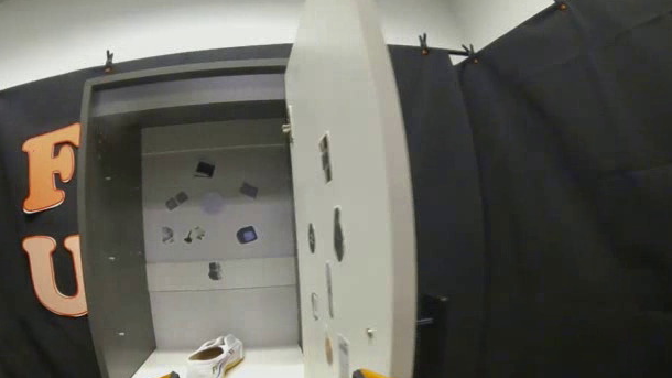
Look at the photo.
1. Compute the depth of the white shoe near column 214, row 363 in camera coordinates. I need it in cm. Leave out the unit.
50.2
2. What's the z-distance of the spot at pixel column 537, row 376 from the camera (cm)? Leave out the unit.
76.1
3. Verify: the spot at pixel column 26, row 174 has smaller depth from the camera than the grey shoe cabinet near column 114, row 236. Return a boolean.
false
